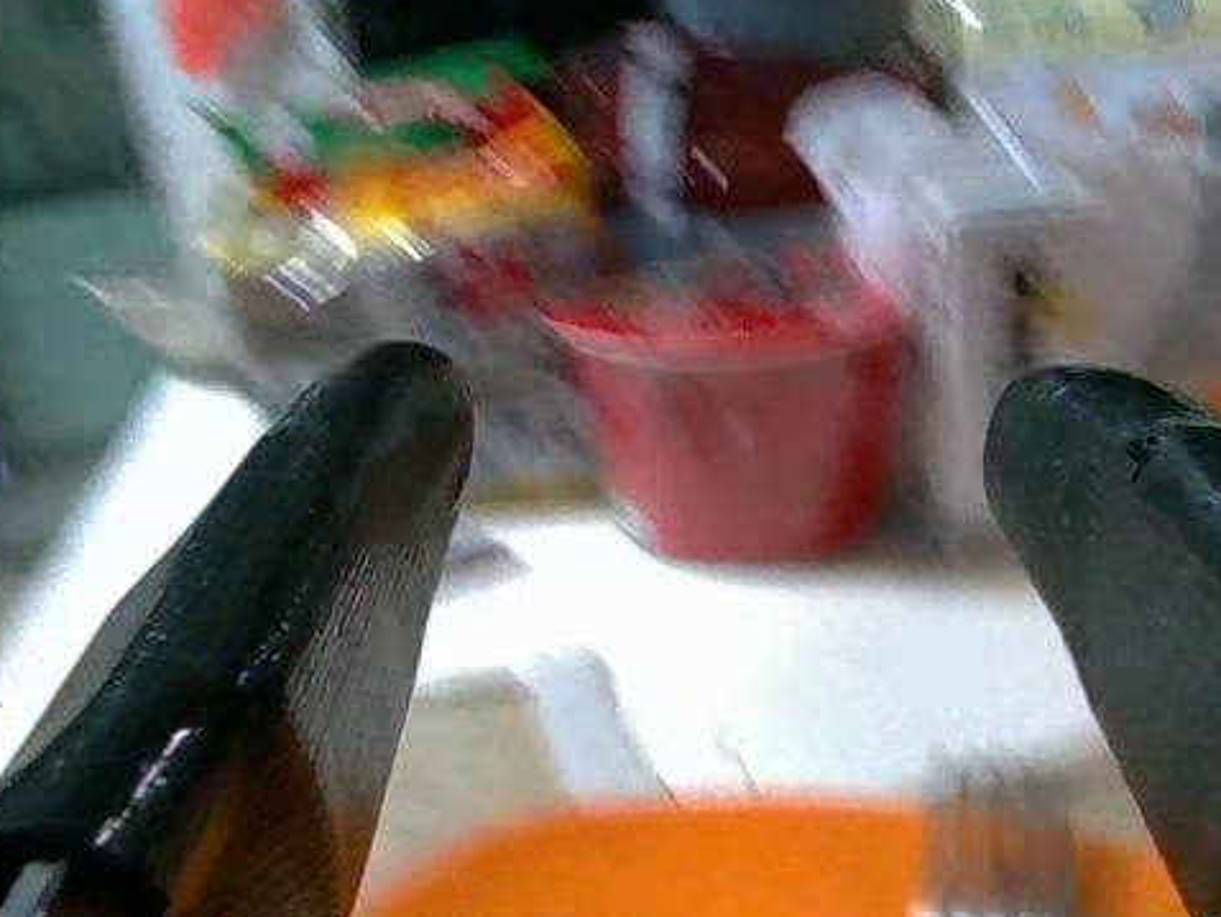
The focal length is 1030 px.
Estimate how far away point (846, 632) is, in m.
0.305
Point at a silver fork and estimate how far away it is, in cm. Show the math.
Position in the image: (1000, 890)
Opposite edges: (928, 858), (1071, 858)
Span in the image = 1071 − 928 = 143 px
Real span ≈ 2.8 cm
Depth = focal length × real span / span in the image = 1030 × 2.8 / 143 = 20.2 cm
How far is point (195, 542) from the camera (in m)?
0.066
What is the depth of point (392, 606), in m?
0.078
